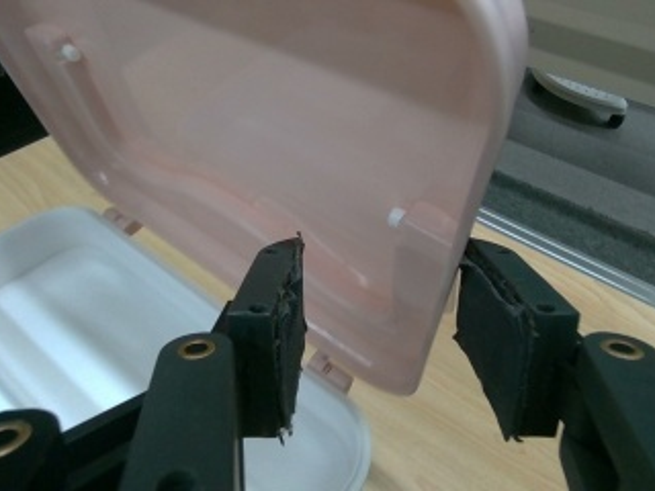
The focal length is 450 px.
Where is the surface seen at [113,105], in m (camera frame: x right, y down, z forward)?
(-0.101, -0.066, 0.213)

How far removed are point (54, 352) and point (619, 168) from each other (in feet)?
5.61

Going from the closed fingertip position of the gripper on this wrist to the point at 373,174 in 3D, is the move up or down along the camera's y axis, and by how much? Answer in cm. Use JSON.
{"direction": "up", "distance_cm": 2.6}

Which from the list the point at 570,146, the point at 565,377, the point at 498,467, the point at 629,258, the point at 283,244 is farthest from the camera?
the point at 570,146

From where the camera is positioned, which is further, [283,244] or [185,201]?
[185,201]

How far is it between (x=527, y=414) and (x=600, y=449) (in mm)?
13

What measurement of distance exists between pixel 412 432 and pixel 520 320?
25.1 centimetres

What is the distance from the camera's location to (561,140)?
5.179ft

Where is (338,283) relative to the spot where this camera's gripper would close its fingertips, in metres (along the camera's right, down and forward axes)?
(-0.009, 0.008, 0.062)

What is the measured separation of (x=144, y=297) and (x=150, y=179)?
6.8 cm

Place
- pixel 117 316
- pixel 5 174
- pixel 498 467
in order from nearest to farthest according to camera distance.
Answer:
pixel 117 316 < pixel 498 467 < pixel 5 174

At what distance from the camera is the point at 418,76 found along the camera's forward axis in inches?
3.47

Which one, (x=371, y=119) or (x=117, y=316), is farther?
(x=117, y=316)

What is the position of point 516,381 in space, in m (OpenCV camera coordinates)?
(0.032, 0.023, 0.075)

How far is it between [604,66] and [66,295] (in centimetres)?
140.3

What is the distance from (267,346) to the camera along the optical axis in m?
0.07

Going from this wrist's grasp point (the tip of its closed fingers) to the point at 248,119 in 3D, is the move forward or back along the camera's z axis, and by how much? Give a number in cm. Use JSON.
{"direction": "forward", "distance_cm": 5.2}

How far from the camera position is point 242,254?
0.20 meters

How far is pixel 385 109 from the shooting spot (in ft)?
0.32

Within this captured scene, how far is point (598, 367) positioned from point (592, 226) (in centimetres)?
143.4

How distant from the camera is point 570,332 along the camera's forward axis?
0.07 metres

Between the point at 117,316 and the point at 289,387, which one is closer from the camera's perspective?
the point at 289,387

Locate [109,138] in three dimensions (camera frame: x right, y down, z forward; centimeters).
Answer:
(-10.8, -5.3, 22.4)

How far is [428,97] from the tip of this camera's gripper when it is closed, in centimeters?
4.4

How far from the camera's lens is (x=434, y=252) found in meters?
0.09

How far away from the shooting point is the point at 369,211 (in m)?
0.14

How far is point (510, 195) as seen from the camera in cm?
137.4
